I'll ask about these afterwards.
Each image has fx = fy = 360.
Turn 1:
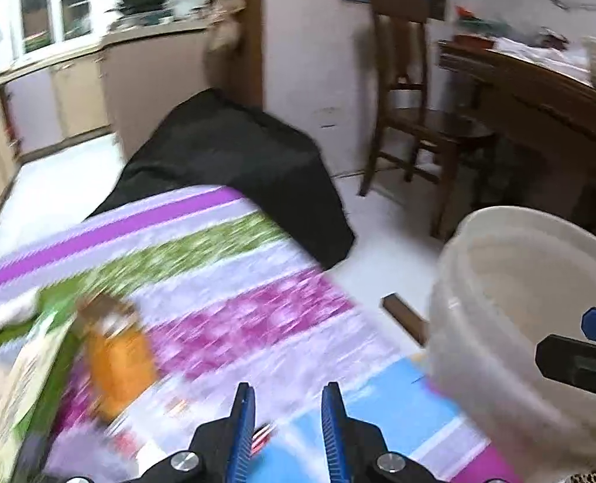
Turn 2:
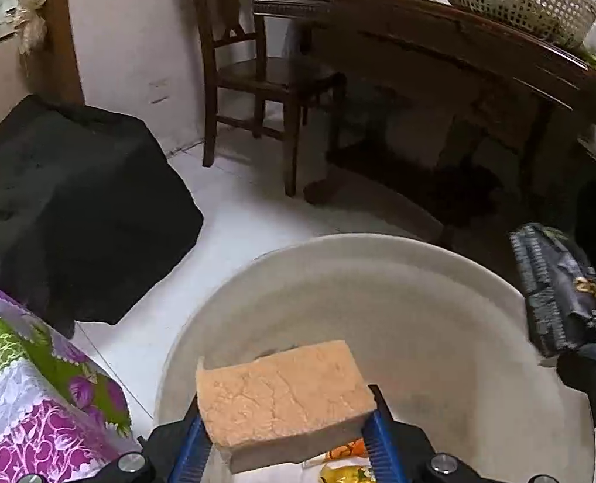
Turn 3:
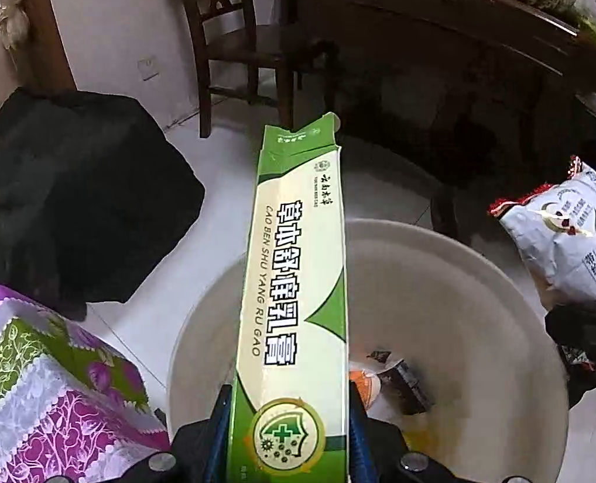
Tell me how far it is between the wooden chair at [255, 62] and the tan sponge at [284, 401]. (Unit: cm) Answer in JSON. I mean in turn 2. {"answer_cm": 144}
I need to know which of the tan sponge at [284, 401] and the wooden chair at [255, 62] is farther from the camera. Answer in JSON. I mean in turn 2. {"answer": "wooden chair"}
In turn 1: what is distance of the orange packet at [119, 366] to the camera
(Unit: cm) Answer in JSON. {"answer_cm": 21}
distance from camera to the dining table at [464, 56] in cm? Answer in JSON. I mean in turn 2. {"answer_cm": 43}
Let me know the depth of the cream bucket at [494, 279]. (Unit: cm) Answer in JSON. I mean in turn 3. {"answer_cm": 23}
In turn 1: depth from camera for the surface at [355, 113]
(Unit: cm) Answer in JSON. {"answer_cm": 164}
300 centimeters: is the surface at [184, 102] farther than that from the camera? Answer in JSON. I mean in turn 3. {"answer": false}
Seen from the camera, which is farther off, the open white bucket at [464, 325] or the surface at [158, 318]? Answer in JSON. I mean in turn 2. {"answer": "surface at [158, 318]"}
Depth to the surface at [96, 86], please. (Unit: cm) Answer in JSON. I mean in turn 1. {"answer_cm": 238}
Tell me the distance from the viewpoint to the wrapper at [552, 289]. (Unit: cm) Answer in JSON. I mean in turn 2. {"answer_cm": 12}
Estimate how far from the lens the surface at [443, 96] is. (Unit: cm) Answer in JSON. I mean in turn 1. {"answer_cm": 175}
